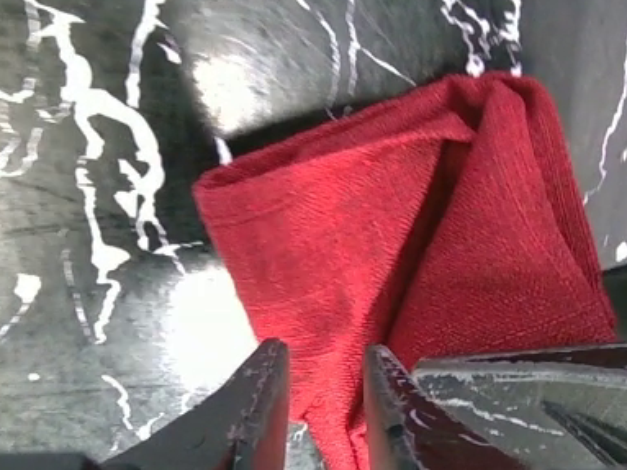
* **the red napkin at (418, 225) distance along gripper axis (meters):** 0.032
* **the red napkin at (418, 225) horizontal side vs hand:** right
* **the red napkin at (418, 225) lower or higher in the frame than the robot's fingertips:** higher
